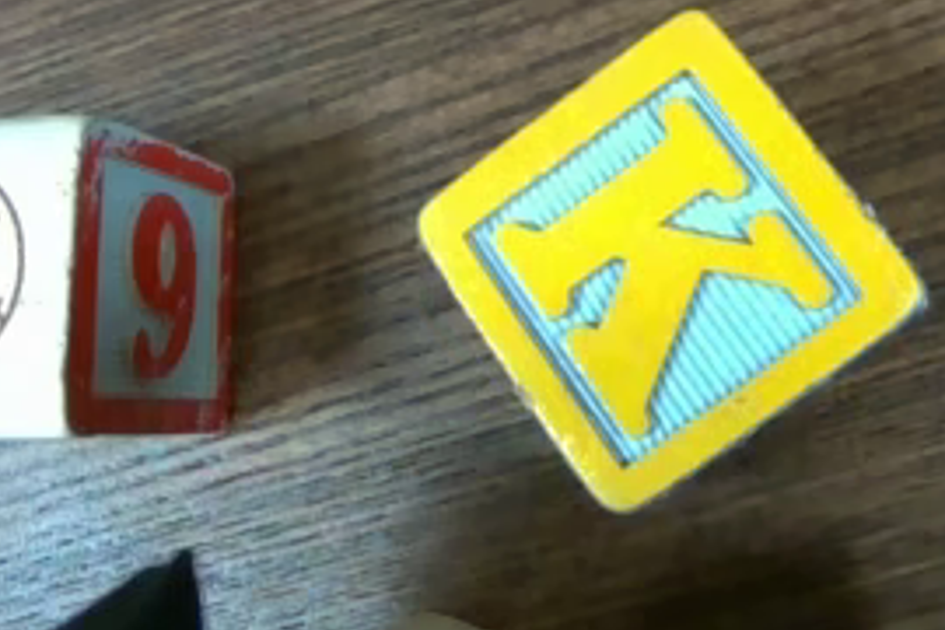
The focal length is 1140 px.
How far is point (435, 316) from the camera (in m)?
0.12
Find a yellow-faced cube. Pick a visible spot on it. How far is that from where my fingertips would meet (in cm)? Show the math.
Where the fingertips would meet: at (575, 623), depth ≈ 9.5 cm
Yellow-faced cube: at (677, 274), depth ≈ 8.9 cm
Forward = object depth - fingertip depth = 8.9 - 9.5 = -0.6 cm
Right of the fingertips ≈ 0.8 cm
Down from the fingertips ≈ -3.0 cm
Straight-line distance = sqrt(forward^2 + right^2 + down^2) = sqrt((-0.6)^2 + 0.8^2 + (-3.0)^2) = 3.2 cm
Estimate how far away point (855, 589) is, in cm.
11.1
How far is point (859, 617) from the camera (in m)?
0.11
